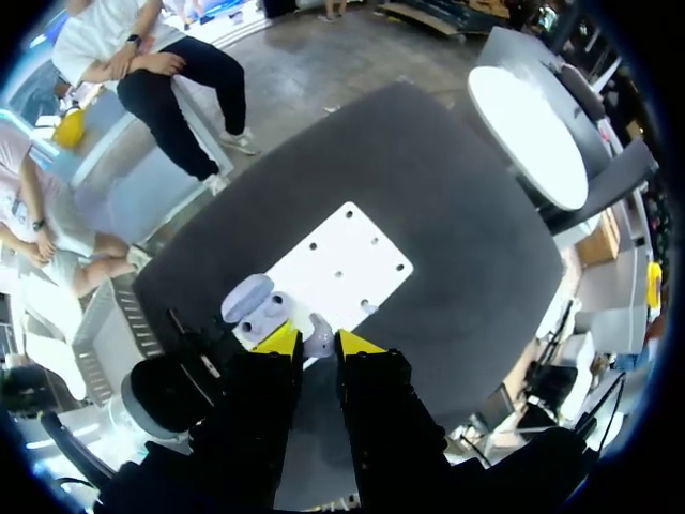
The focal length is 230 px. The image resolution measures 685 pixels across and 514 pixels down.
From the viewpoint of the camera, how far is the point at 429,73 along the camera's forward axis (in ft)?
4.364

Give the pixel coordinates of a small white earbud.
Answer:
(318,335)

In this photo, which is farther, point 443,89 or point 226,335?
point 443,89

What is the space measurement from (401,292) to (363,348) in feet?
0.910

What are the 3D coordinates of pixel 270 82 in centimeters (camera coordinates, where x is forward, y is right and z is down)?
(133.0, -44.4, -126.7)

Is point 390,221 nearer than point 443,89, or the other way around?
point 390,221

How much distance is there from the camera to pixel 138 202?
1.046m

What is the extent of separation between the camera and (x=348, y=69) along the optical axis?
4.338 feet

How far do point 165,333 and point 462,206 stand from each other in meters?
0.627

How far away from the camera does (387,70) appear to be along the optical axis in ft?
4.356

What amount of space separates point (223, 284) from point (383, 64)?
1.950 m

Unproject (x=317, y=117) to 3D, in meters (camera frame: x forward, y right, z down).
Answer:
(1.244, -0.072, -0.833)

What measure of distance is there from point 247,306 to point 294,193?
0.895 ft

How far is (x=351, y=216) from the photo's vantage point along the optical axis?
0.369 meters

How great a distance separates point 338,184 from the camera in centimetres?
38.8

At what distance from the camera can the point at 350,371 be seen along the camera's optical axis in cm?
7.8

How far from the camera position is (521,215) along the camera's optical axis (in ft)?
1.185
